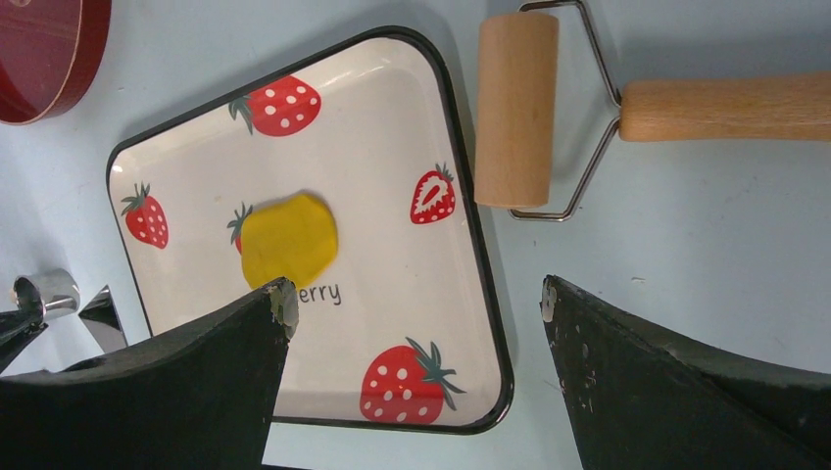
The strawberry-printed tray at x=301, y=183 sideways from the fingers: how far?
left by 0.088 metres
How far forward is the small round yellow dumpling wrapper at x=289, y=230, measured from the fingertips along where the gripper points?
about 0.127 metres
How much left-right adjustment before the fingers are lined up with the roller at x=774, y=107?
right by 0.149 metres
